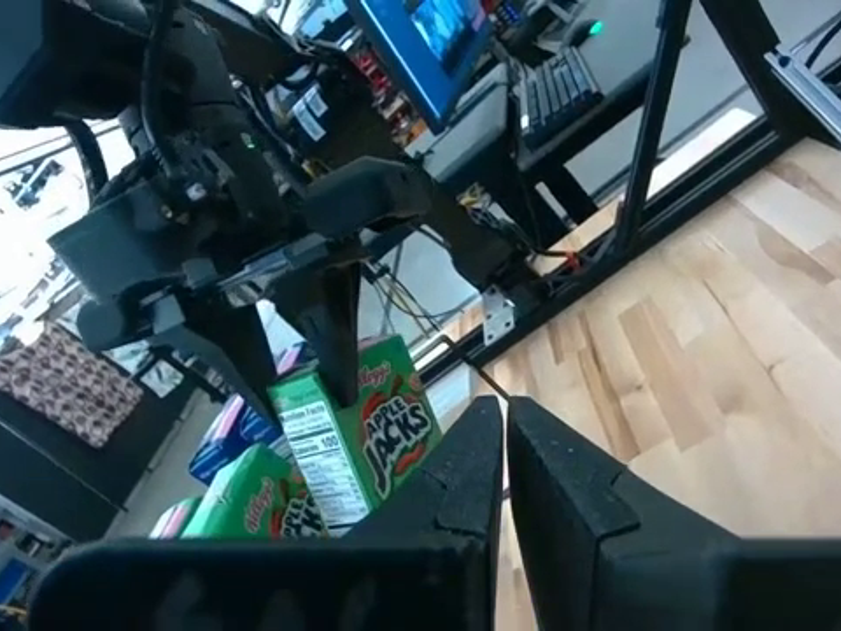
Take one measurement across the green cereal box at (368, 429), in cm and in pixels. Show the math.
True size ≈ 8.0 cm
Opposite edges: (296, 461), (428, 404)
Apparent size = √((428 − 296)² + (461 − 404)²) = 144 px
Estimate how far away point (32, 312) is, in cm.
494.1
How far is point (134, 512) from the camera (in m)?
4.80
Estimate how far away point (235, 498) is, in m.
0.30
